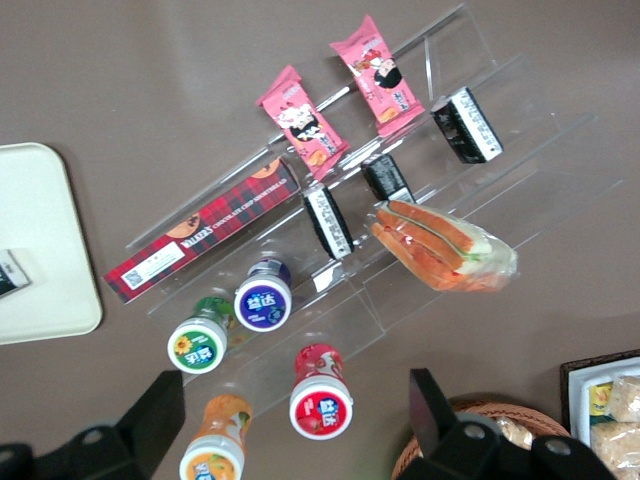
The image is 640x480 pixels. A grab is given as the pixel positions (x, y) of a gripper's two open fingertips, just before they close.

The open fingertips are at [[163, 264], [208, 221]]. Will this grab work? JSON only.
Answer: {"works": false, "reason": "too_narrow"}

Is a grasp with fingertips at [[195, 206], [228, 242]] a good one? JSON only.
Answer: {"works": true}

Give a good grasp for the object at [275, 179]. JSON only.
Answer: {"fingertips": [[190, 205], [223, 249]]}

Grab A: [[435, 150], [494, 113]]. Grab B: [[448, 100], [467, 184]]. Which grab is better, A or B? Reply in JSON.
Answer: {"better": "A", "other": "finger_hits_object"}

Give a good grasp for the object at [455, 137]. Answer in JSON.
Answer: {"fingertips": [[437, 146], [486, 107]]}

